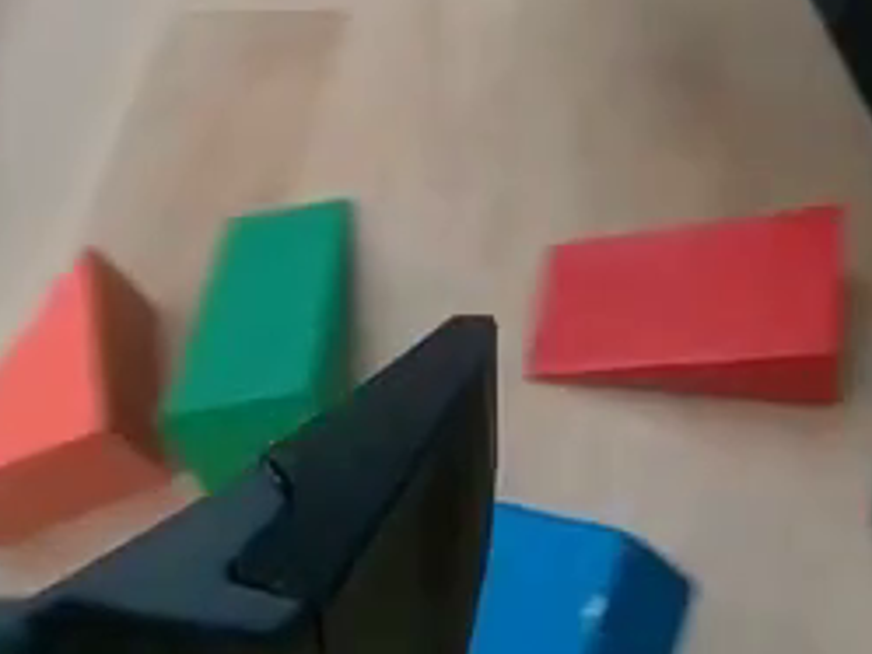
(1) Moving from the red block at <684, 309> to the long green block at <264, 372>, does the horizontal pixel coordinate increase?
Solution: no
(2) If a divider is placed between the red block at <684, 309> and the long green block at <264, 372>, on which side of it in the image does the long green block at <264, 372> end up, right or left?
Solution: left
